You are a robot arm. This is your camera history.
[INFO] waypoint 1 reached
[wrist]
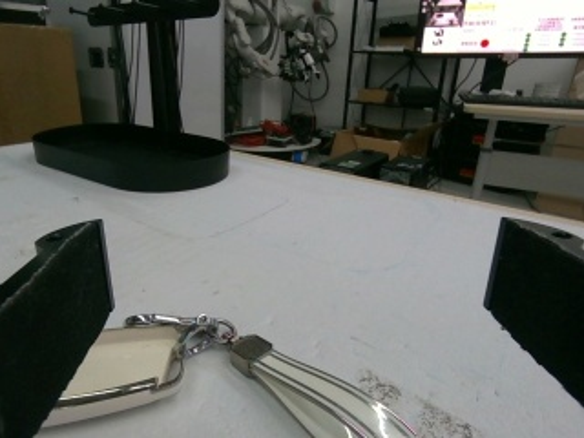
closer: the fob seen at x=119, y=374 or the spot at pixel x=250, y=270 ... The fob seen at x=119, y=374
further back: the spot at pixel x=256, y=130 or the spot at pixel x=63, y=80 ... The spot at pixel x=256, y=130
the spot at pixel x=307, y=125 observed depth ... 3.36 m
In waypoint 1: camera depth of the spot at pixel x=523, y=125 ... 2.35 m
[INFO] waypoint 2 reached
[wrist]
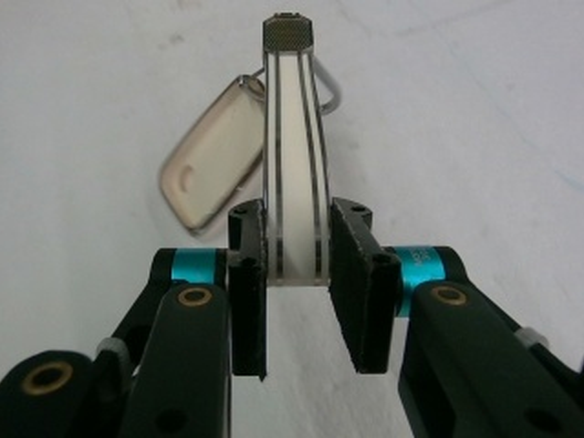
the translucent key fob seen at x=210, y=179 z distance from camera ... 0.19 m
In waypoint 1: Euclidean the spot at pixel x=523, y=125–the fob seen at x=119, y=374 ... 2.64 m
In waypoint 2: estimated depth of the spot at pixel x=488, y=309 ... 0.07 m
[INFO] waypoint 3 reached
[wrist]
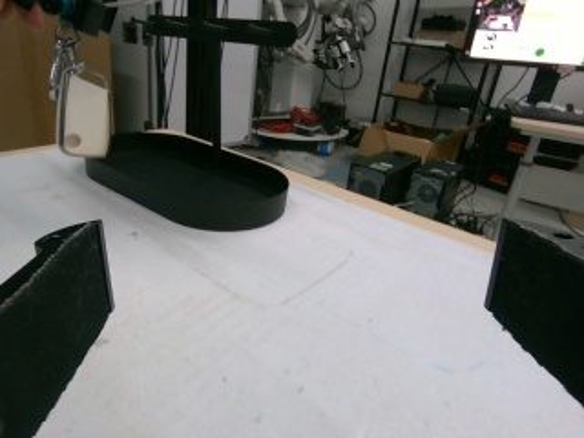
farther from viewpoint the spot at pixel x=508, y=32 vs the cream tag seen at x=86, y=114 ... The spot at pixel x=508, y=32
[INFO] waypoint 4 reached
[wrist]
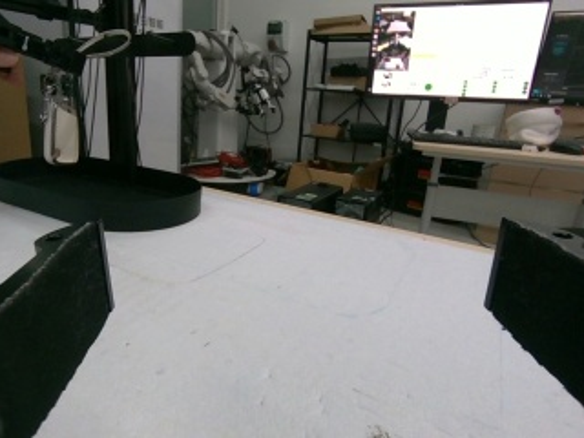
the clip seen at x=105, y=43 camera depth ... 0.42 m
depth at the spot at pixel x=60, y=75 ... 0.40 m
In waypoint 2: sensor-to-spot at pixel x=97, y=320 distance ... 0.17 m
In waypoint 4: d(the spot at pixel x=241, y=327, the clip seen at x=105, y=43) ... 0.37 m
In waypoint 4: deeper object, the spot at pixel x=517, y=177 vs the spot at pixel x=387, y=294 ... The spot at pixel x=517, y=177
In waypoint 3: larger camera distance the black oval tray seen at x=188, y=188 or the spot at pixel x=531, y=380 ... The black oval tray seen at x=188, y=188
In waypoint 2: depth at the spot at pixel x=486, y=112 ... 0.21 m
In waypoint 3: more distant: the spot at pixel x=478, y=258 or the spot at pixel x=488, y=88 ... The spot at pixel x=488, y=88
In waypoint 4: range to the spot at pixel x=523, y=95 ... 1.53 m
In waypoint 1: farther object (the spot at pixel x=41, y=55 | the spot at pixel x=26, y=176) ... The spot at pixel x=41, y=55
